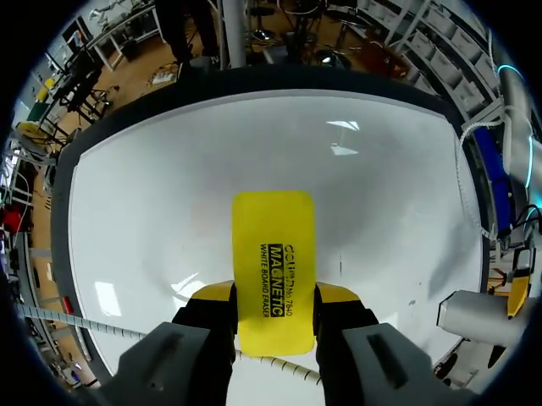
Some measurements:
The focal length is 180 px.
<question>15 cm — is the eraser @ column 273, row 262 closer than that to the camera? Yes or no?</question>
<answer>Yes</answer>
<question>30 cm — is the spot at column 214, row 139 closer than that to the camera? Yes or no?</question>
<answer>Yes</answer>
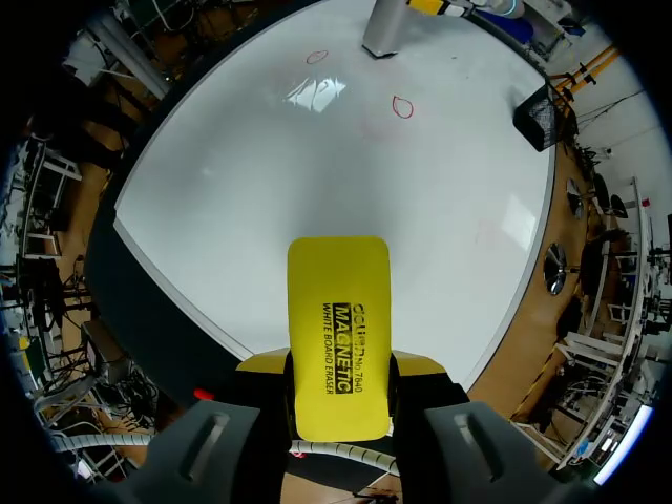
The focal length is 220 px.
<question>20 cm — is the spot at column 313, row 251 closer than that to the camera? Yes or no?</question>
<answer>Yes</answer>
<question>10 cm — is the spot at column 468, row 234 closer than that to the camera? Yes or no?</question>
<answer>No</answer>
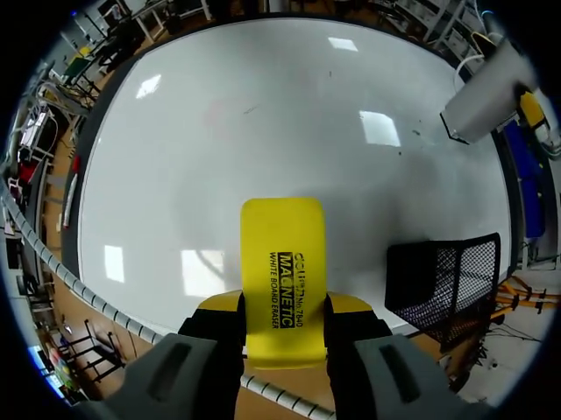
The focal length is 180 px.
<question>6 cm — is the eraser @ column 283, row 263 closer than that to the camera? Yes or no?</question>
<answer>No</answer>
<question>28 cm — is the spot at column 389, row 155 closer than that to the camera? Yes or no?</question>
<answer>Yes</answer>
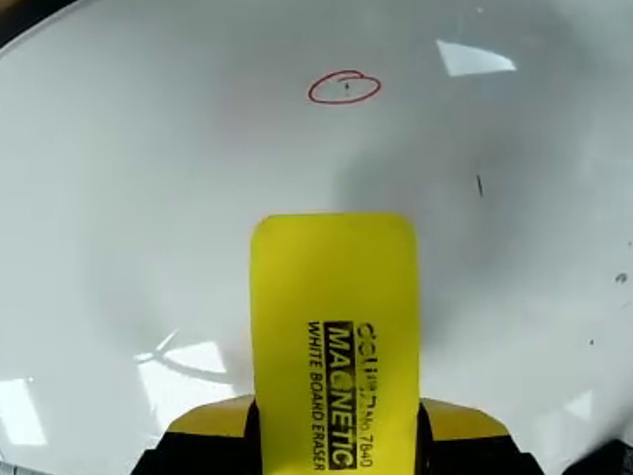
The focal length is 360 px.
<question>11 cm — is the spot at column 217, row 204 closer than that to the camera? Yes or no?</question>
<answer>No</answer>
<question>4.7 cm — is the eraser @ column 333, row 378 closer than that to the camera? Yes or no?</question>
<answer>No</answer>
